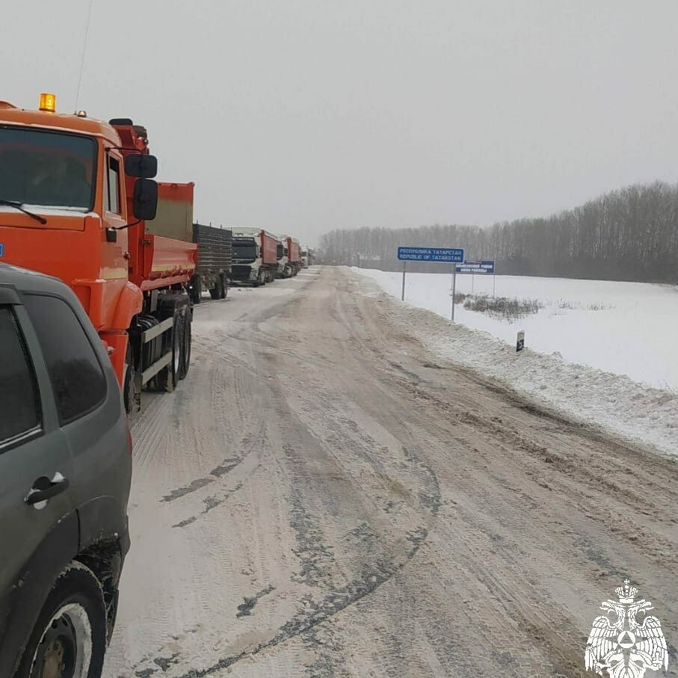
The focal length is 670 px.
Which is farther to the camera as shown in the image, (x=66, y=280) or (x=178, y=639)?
(x=66, y=280)

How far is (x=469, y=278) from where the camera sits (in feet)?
258

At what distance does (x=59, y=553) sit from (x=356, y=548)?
2.75m

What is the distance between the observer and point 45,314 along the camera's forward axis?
263cm

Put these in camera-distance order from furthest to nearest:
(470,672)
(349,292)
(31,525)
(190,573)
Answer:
1. (349,292)
2. (190,573)
3. (470,672)
4. (31,525)

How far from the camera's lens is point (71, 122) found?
5604mm

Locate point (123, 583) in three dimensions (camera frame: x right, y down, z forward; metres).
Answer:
(-1.29, 1.46, 4.02)

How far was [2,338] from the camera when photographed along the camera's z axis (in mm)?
2319

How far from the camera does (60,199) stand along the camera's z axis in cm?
535

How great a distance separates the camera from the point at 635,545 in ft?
16.7

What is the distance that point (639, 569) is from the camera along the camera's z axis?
4.67 meters

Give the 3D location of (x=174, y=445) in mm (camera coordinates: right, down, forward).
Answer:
(-1731, 1118, 7016)

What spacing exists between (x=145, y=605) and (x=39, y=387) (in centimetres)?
185

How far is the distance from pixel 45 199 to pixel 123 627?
3.44 meters

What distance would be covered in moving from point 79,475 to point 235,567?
6.62 ft

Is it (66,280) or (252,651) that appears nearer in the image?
(252,651)

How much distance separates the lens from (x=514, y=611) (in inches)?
159

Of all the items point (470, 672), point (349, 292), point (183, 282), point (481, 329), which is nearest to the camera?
point (470, 672)

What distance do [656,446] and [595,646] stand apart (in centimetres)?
478

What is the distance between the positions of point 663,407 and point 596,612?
6.29 meters

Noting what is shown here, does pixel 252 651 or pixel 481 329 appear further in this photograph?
pixel 481 329

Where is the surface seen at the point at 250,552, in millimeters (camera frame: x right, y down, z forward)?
(-603, 1427, 4559)

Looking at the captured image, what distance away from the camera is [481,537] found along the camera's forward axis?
509 cm
